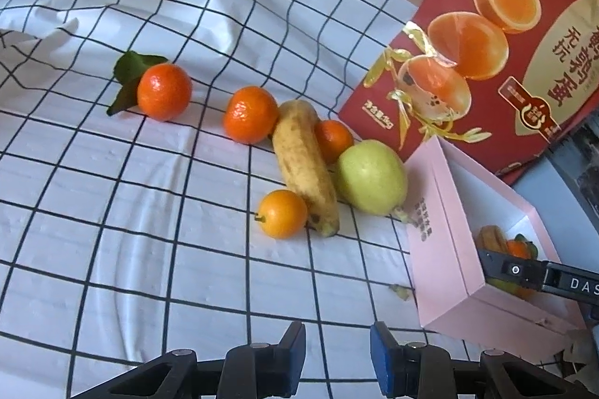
Operator: which one is more distant the banana located at (304, 172) or the red printed fruit bag located at (514, 44)
Robot: The red printed fruit bag
Operator: Please report the distance between the lens and the pink box located at (453, 195). [m] A rough figure will do.
Robot: Around 0.29 m
Operator: How wide must the gripper open to fit around the green pear located at (370, 174)? [m] A rough figure will do.
Robot: Around 0.06 m
Operator: Estimate, in the real 3D scene, the distance from the green pear located at (370, 174) to the banana located at (304, 172). [m] A rough figure will do.
Robot: Around 0.06 m
